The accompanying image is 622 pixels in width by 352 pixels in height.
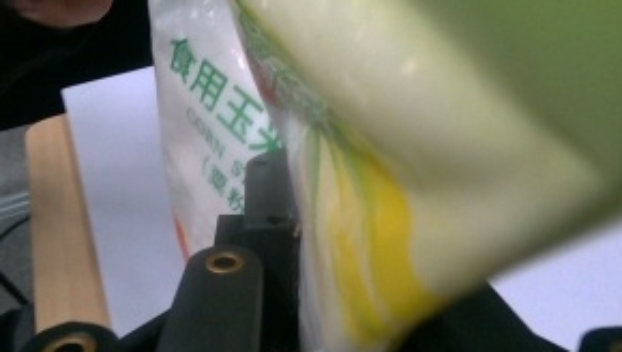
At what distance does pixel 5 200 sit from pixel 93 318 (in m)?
1.256

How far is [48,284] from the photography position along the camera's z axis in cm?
35.4

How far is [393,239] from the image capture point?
6.4cm

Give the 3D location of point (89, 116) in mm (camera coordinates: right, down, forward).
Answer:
(-250, -67, 500)

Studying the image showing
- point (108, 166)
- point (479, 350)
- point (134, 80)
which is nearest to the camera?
point (479, 350)

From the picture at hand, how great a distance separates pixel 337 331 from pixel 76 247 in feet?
1.210

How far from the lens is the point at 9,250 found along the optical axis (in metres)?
1.191

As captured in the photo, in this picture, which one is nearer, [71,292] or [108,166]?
[71,292]

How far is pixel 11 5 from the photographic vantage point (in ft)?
0.576

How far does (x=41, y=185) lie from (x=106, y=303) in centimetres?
17.9

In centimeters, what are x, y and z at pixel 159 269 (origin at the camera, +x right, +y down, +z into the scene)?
(-11.6, 7.2, 34.8)

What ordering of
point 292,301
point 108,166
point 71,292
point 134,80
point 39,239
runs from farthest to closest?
point 134,80
point 108,166
point 39,239
point 71,292
point 292,301

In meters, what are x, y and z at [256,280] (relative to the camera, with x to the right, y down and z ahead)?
(-0.008, 0.015, 0.068)

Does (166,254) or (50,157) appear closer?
(166,254)

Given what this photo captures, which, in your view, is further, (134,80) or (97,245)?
(134,80)

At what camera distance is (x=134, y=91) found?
538 millimetres

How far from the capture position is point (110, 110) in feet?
1.668

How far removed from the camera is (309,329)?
0.265ft

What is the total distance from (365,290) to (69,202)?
0.425 metres

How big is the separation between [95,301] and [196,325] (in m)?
0.328

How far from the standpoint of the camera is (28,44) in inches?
7.87

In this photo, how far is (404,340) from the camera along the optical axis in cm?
7.0
